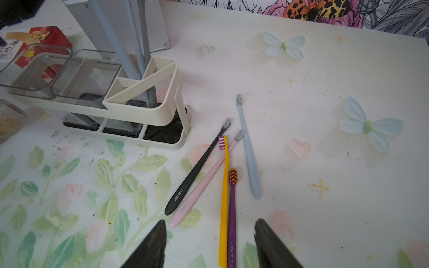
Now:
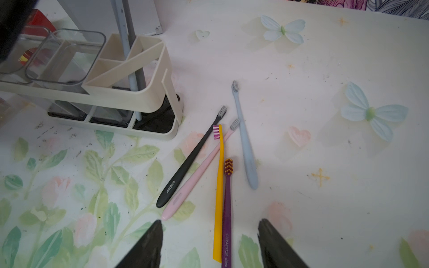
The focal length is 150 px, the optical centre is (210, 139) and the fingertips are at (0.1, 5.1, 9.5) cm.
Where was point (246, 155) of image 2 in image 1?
[250, 165]
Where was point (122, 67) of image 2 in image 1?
[138, 85]
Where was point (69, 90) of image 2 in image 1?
[89, 105]
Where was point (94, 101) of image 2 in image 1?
[111, 115]
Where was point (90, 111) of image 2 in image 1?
[103, 121]
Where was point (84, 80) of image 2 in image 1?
[104, 97]
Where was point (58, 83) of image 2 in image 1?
[80, 99]
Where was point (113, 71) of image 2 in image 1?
[130, 89]
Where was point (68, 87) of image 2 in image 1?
[89, 103]
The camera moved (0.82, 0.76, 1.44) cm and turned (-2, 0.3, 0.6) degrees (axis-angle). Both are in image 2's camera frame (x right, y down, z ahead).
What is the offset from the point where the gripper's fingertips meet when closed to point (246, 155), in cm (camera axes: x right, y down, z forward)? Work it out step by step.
Match in image 1: (250, 165)
Lens distortion: small
Without the rotation = (250, 165) rotated by (2, -0.3, -0.6) degrees = (249, 159)
Disparity in y = 159 − 155 = 4 px, too small to triangulate
Depth ≈ 24.0 cm
Right of the camera ≈ 5.8 cm
Down from the camera ≈ 2.3 cm
Offset = (right, down, depth) − fingertips = (5.8, 2.3, 24.0) − (0.1, 5.1, 9.5) = (5.7, -2.8, 14.5) cm
Would closing now pinch that exact spot? no
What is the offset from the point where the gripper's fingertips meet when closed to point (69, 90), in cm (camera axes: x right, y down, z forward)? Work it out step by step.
Match in image 1: (89, 105)
Lens distortion: small
Without the rotation = (89, 105) rotated by (2, -0.3, -0.6) degrees = (86, 101)
Disparity in x = 86 − 69 = 17 px
Pixels from centre = 86 − 210 = -124 px
Depth = (focal length × move right − pixels from centre × move ahead) ÷ disparity = (150 × 0.82 − (-124) × 1.44) ÷ 17 = (123 − (-178.56)) ÷ 17 = 301.56 ÷ 17 = 17.7 cm
Right of the camera ≈ -16.6 cm
Down from the camera ≈ -5.5 cm
Offset = (right, down, depth) − fingertips = (-16.6, -5.5, 17.7) − (0.1, 5.1, 9.5) = (-16.7, -10.6, 8.2) cm
Would closing now pinch that exact spot? no
